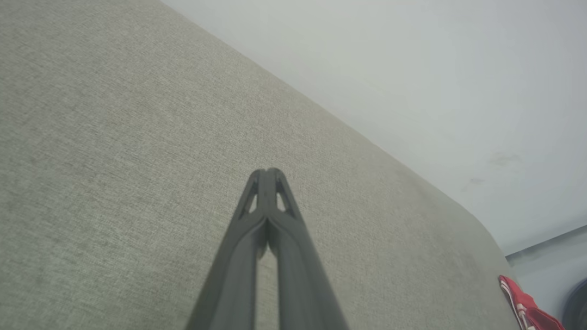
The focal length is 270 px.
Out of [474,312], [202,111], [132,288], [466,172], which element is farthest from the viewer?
[466,172]

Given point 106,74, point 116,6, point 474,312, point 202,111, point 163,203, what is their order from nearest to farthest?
1. point 163,203
2. point 106,74
3. point 202,111
4. point 116,6
5. point 474,312

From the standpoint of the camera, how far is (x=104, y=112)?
196mm

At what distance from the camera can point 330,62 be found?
605 mm

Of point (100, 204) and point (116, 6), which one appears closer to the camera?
point (100, 204)

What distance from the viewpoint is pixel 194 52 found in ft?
1.067

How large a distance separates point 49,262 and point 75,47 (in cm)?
18.8

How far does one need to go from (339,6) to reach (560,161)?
0.773 m

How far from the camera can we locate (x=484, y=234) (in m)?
0.588

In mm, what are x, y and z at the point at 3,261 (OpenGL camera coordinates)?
(-144, -48, -120)

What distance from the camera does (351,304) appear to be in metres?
0.236

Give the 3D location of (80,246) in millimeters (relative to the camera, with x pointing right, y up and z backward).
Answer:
(-120, -46, -143)

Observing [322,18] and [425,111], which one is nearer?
[322,18]

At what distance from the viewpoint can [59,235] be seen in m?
0.139

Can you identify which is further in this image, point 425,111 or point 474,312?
point 425,111

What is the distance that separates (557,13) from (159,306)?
0.812m

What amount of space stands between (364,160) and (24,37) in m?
0.414

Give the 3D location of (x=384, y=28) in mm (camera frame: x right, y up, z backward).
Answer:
(189, 286, -553)

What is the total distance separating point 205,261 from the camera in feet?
0.597

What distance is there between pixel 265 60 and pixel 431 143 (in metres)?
0.499

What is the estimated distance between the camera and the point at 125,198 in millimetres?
171

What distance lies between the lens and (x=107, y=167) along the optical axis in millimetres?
174

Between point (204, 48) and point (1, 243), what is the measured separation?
0.302m
